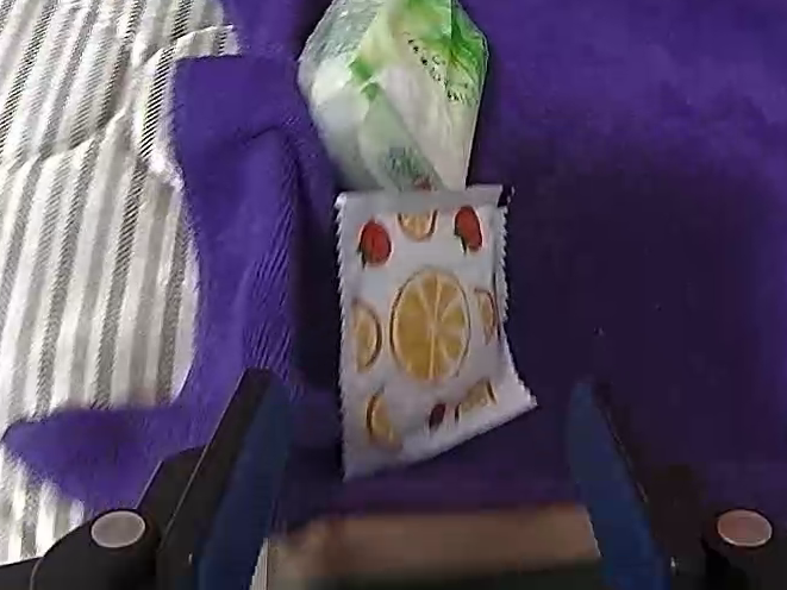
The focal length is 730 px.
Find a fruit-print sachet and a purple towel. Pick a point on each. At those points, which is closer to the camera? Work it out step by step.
Fruit-print sachet: at (424, 324), depth: about 17.2 cm
Purple towel: at (681, 151), depth: about 26.3 cm
Depths: 17.2 < 26.3
Answer: fruit-print sachet
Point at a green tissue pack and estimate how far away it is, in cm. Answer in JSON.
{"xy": [399, 67], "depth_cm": 17.8}
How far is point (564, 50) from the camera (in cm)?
26.9
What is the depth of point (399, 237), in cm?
17.0
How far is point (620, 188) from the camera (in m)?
0.244
